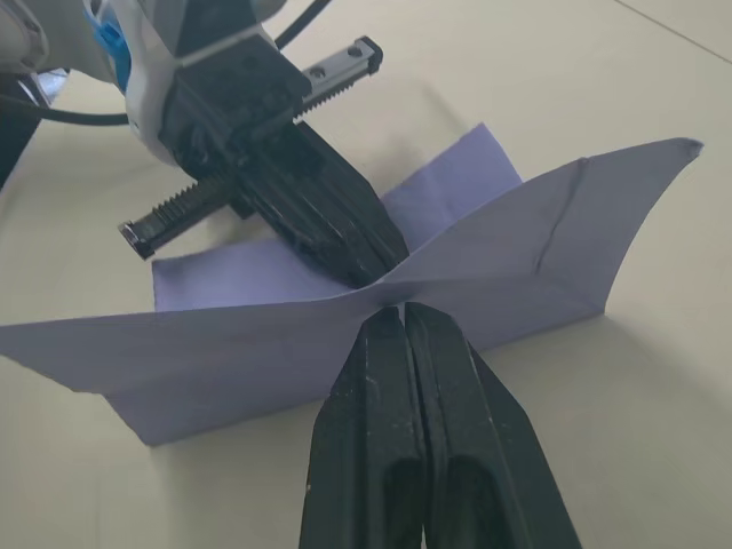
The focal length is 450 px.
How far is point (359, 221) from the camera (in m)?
0.15
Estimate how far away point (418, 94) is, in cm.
26.4
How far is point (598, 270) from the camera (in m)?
0.13
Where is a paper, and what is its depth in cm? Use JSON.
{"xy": [207, 380], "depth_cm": 11.7}
